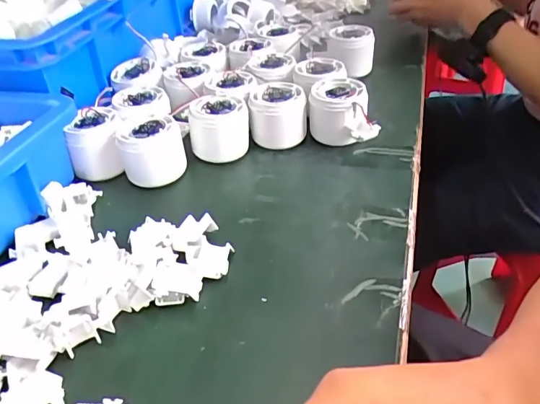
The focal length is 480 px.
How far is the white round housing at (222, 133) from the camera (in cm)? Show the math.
Opposite edges: (218, 95), (218, 163)
True span ≈ 6.8 cm
Span in the image = 163 − 95 = 68 px
Distance = focal length × true span ÷ span in the image = 480 × 6.8 ÷ 68 = 48.0 cm
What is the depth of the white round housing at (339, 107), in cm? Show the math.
Opposite edges: (338, 78), (338, 146)
True span ≈ 7.1 cm
Span in the image = 146 − 78 = 68 px
Distance = focal length × true span ÷ span in the image = 480 × 7.1 ÷ 68 = 50.1 cm
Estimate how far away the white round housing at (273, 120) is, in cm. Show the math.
Opposite edges: (277, 81), (277, 150)
True span ≈ 7.1 cm
Span in the image = 150 − 81 = 69 px
Distance = focal length × true span ÷ span in the image = 480 × 7.1 ÷ 69 = 49.4 cm
